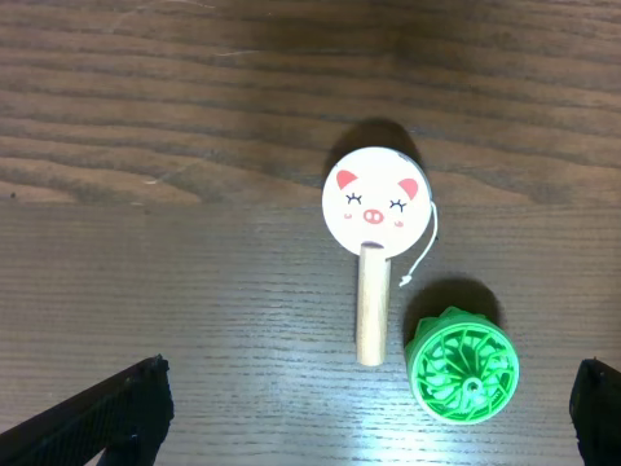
If we cropped this photo down to only its right half, would the round green ridged toy still be in it?
Yes

Seen from the wrist camera, if the gripper carried a box over to the round green ridged toy, which way would the gripper move, left or right?
Right

